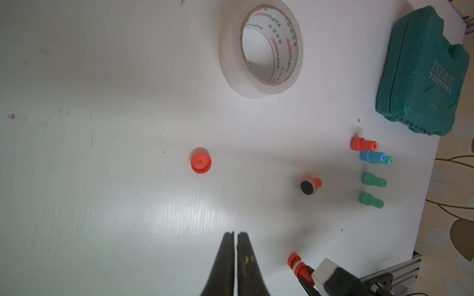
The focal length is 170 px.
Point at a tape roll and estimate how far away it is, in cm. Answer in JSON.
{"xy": [260, 68], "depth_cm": 23.7}
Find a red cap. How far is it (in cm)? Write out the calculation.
Location: (201, 161)
Edges: (201, 152), (201, 173)
Apparent size = 173 - 152 = 21 px
Physical size ≈ 2.7 cm
Depth = focal length × physical size / apparent size = 170 × 2.7 / 21 = 21.9 cm
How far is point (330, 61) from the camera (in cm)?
29.0
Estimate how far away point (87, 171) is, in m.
0.172
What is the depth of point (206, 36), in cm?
20.2
